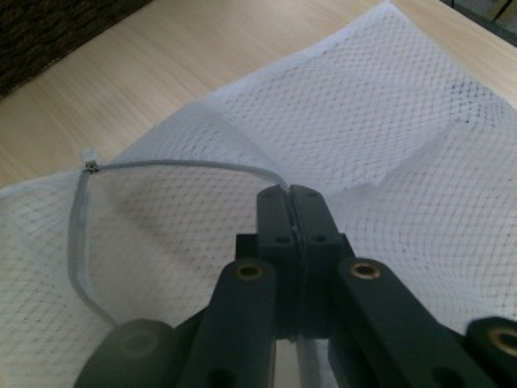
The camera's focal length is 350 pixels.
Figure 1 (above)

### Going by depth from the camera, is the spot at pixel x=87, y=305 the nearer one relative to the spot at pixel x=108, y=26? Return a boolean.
True

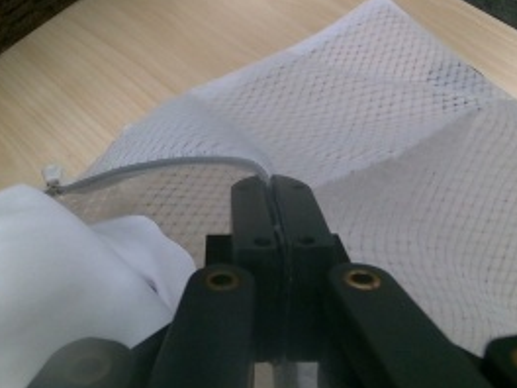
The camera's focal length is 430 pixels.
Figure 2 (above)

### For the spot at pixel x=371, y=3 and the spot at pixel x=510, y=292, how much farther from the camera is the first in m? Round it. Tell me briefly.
Just about 0.09 metres.

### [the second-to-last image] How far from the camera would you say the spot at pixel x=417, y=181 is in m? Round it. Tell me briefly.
The camera is 0.24 metres from the spot at pixel x=417, y=181.

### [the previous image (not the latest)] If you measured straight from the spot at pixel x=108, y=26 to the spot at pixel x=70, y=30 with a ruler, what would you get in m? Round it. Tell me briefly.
Roughly 0.04 metres.

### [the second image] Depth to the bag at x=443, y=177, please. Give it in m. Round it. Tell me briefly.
0.27 metres, roughly.

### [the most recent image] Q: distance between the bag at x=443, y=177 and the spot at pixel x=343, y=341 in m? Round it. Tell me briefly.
I get 0.23 metres.

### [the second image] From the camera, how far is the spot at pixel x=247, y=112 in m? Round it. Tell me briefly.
Roughly 0.29 metres from the viewpoint.

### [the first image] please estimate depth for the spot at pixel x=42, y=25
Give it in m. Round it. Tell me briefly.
Estimated at 0.26 metres.

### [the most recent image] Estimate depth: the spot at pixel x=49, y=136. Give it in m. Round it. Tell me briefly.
Maybe 0.28 metres.

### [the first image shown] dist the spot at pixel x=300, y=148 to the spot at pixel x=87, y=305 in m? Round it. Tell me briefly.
roughly 0.17 metres

